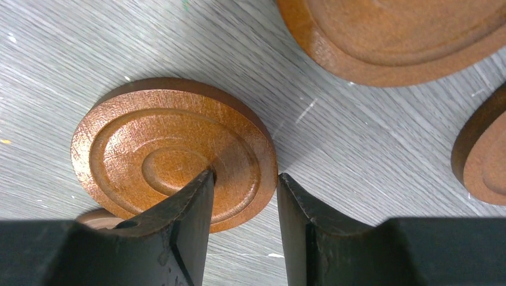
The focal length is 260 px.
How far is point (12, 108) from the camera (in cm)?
12.5
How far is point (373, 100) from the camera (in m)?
0.126
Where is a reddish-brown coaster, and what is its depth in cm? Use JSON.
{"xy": [171, 128], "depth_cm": 12.3}
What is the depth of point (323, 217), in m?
0.082
